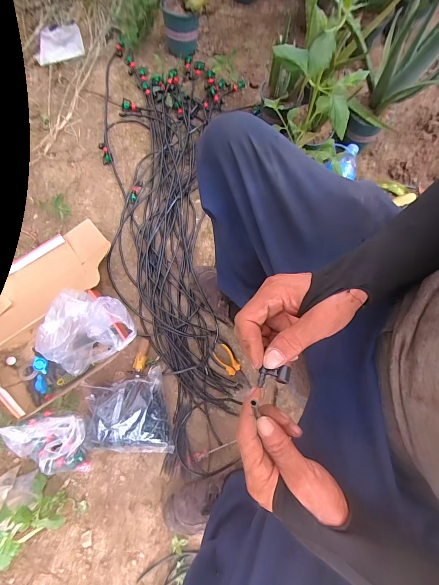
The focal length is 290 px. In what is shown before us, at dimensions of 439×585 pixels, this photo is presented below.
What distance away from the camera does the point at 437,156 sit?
0.879 metres

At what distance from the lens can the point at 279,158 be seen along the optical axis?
39.1 centimetres

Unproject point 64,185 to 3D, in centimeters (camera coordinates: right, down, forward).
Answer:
(-45.4, -31.4, 86.3)

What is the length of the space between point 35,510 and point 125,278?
0.569 meters

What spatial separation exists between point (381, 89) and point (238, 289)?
643mm

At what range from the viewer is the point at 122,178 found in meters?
0.887

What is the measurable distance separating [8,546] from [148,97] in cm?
117.7

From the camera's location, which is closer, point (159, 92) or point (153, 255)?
point (153, 255)

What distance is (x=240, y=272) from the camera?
560mm

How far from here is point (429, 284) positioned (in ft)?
0.977

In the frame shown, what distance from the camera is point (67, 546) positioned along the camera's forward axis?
67.9 cm

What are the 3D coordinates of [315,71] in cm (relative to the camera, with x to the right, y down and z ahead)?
(17.0, -39.2, 52.2)

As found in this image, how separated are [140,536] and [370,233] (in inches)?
31.19

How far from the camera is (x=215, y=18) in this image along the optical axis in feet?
3.314

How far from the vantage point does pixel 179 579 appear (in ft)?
2.150

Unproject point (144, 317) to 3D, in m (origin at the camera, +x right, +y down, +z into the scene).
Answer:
(-0.195, 0.066, 0.763)

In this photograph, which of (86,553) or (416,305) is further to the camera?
(86,553)

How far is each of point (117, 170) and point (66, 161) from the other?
0.502ft

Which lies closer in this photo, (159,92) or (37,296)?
(37,296)

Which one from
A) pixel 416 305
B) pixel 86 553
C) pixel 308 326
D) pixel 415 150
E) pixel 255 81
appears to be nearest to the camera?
pixel 308 326

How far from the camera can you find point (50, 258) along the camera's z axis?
79.5cm

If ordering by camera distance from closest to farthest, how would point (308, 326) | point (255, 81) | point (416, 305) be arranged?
point (308, 326), point (416, 305), point (255, 81)

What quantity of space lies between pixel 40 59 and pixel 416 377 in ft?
4.555
